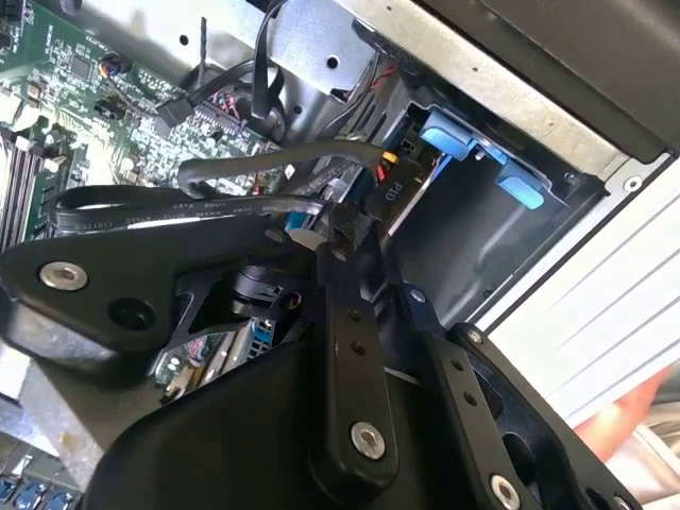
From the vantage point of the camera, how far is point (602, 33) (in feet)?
0.35

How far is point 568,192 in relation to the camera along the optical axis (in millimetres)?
144

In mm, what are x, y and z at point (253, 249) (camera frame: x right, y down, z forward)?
(-21, -1, 103)

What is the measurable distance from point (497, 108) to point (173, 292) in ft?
0.33

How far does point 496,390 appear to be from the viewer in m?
0.10

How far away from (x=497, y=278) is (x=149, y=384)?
0.14 m

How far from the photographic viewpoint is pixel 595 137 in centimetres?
12.2

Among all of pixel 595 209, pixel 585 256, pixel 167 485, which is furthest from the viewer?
pixel 585 256

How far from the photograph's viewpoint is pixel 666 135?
0.12 meters

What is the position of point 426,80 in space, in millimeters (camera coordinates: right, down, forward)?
(29, -58, 139)

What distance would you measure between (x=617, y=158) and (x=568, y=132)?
0.059 ft

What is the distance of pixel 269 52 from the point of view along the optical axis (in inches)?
7.09

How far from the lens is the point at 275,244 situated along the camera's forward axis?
109mm

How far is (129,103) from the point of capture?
0.886 ft

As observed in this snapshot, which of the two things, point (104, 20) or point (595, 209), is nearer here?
point (595, 209)

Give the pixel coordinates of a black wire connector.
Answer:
(374, 196)

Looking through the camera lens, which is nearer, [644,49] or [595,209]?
[644,49]
